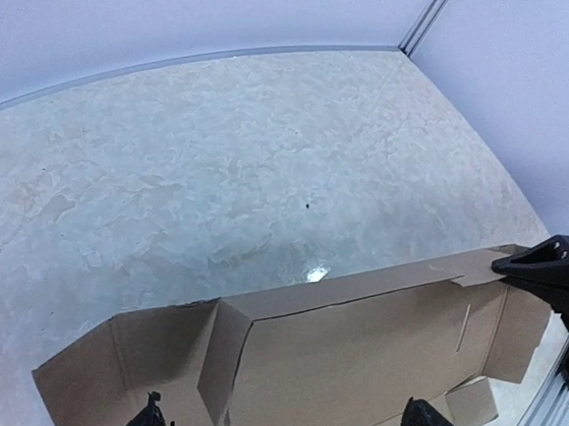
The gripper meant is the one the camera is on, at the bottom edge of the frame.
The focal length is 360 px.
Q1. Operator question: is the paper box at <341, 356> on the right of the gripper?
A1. Yes

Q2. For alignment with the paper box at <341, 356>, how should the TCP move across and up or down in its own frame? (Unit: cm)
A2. Right 4.5 centimeters / down 10.4 centimeters

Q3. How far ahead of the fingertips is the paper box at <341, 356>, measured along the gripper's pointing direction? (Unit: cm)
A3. 13.6 centimeters

